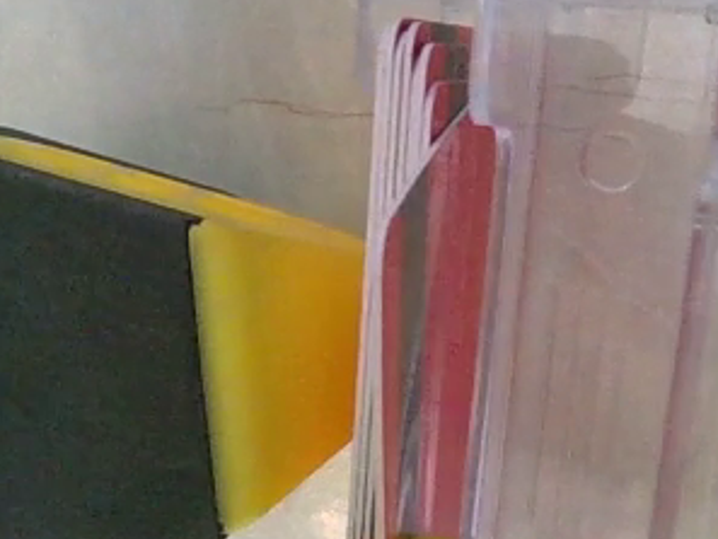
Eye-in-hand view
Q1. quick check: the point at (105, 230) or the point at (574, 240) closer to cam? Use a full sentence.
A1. Measured from the camera, the closer of the point at (105, 230) and the point at (574, 240) is the point at (105, 230).

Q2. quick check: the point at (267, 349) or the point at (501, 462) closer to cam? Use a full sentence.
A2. Measured from the camera, the closer of the point at (267, 349) and the point at (501, 462) is the point at (267, 349).

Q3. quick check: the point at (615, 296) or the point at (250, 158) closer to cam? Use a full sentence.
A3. Measured from the camera, the closer of the point at (615, 296) and the point at (250, 158) is the point at (615, 296).

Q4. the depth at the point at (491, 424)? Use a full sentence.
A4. By my estimate, the point at (491, 424) is 14.8 cm from the camera.

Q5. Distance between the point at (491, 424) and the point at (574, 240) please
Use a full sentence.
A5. From the point at (491, 424) to the point at (574, 240) it is 3.2 cm.

